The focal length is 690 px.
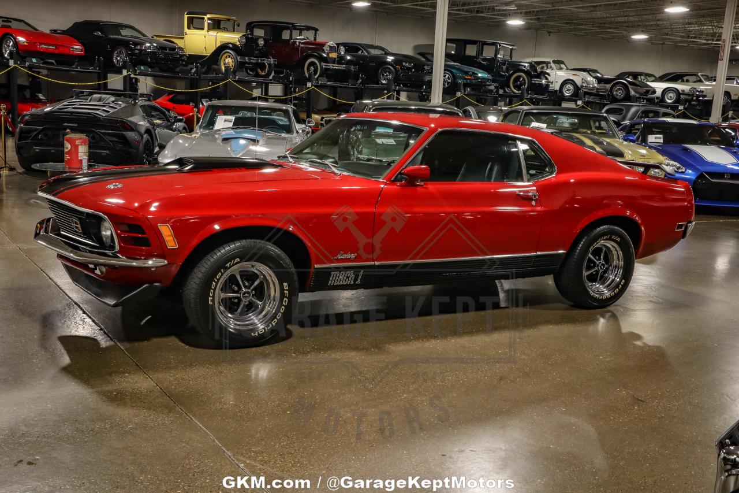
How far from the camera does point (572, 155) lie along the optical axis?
207 inches

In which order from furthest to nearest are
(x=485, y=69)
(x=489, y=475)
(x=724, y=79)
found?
(x=485, y=69)
(x=724, y=79)
(x=489, y=475)

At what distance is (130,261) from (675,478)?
2928mm

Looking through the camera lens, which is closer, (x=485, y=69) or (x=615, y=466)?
(x=615, y=466)

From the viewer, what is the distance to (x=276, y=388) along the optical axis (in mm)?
3689

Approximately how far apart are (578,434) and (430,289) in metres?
2.55

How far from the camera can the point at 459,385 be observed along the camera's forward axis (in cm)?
389

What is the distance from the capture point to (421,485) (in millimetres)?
2838

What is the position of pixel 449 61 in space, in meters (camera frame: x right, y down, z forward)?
(2.68, -6.18, 23.23)

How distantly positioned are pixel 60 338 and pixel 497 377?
8.66ft

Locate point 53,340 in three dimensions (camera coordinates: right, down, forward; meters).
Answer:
(-1.90, 0.56, 4.19)

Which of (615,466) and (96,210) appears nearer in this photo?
(615,466)

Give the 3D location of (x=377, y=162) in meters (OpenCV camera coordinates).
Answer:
(0.06, -0.58, 4.74)

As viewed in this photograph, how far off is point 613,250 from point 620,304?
55 centimetres

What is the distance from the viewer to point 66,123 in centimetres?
1052

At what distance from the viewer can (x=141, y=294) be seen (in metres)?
3.90

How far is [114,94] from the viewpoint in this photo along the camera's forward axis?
1430cm

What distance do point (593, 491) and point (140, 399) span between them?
2.17m

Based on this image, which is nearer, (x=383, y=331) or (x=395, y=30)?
(x=383, y=331)

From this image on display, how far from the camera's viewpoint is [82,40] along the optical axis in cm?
1836

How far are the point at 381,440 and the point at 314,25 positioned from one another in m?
26.8

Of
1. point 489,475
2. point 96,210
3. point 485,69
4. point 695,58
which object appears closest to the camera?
point 489,475

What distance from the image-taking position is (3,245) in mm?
6465
